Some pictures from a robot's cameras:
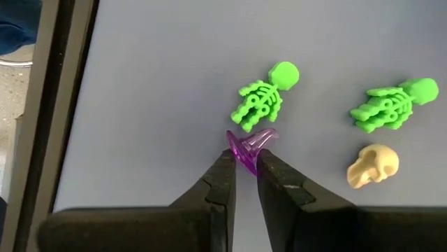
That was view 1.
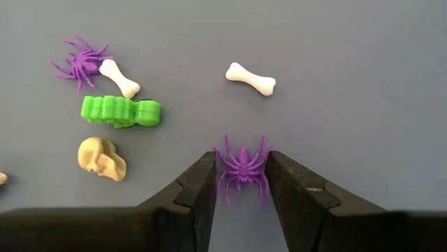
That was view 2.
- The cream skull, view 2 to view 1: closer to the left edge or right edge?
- Right edge
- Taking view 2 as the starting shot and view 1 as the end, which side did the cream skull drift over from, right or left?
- Left
